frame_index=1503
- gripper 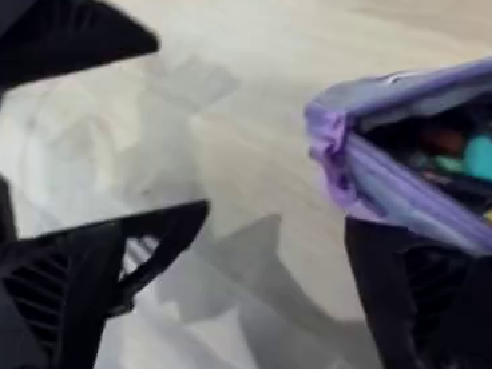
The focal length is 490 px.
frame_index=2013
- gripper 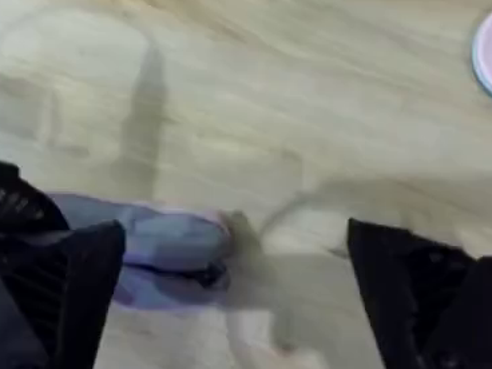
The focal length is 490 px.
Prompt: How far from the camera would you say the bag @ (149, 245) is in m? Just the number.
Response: 0.310

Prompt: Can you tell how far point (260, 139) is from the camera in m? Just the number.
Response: 0.391

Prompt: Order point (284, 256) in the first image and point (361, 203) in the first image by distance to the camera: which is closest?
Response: point (361, 203) in the first image

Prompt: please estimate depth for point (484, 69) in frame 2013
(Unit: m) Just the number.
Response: 0.357

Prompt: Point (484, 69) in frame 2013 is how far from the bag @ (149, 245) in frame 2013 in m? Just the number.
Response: 0.267

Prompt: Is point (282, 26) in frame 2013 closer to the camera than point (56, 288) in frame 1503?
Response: no

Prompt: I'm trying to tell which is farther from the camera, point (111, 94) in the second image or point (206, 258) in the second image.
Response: point (111, 94) in the second image

